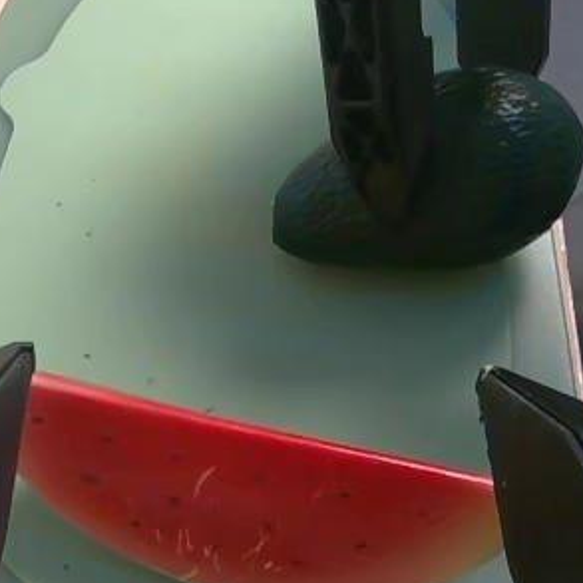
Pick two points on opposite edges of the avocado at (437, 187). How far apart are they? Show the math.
Physical size ≈ 8.9 cm
Endpoints: (317, 262), (569, 105)
Size in pixels = √((569 − 317)² + (262 − 105)²) = 297 px
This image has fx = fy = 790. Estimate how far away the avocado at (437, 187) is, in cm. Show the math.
Distance from the camera = focal length × physical size ÷ size in pixels = 790 × 8.9 ÷ 297 = 23.7 cm
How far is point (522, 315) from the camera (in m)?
0.254
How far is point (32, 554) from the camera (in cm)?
21.4
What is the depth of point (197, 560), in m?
0.175
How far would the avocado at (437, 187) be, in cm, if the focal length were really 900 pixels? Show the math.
Distance from the camera = focal length × physical size ÷ size in pixels = 900 × 8.9 ÷ 297 = 27.0 cm
